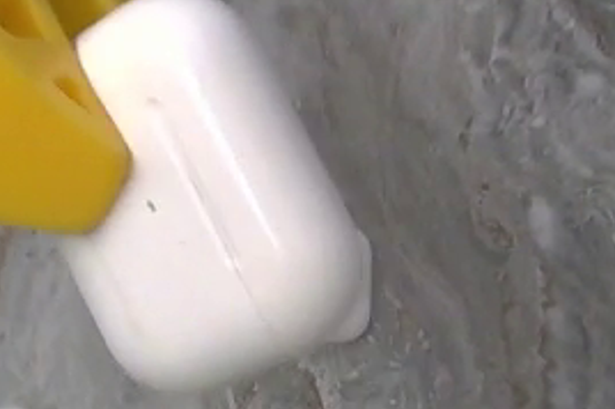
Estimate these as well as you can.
Let's figure out how wide the white case at column 226, row 267 is. 4.2 centimetres
From the camera, how far is the white case at column 226, row 267? 13.1 centimetres
